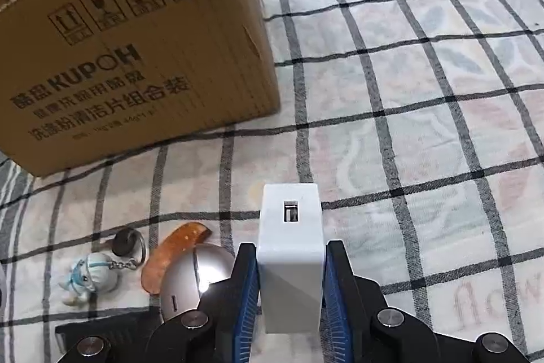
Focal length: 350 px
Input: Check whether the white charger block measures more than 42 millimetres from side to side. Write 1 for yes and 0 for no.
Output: 0
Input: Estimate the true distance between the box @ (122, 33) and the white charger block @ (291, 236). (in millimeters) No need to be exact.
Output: Estimated: 129 millimetres.
